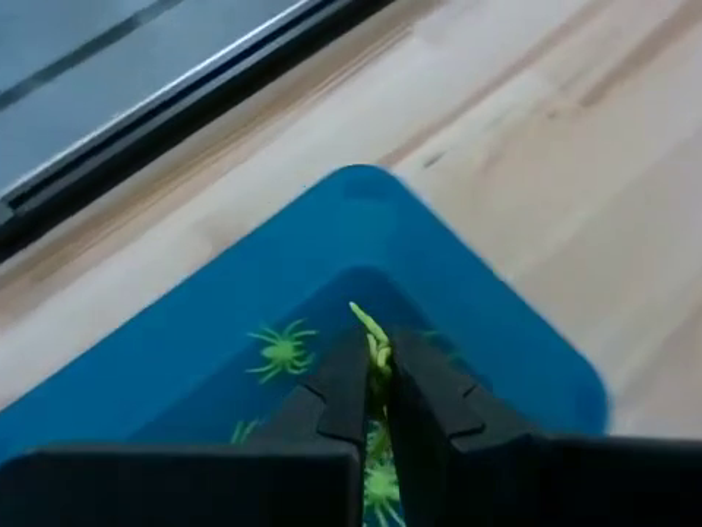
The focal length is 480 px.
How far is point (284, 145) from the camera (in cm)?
27.4
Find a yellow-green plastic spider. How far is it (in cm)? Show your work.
Position in the image: (288, 359)
Edge pixels: (277, 332), (287, 372)
Size in pixels = √((287 - 277)² + (372 - 332)²) = 41 px
Actual size ≈ 1.9 cm
Depth = focal length · actual size / size in pixels = 480 · 1.9 / 41 = 22.2 cm
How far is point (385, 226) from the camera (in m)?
0.203
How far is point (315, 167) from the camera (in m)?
0.266
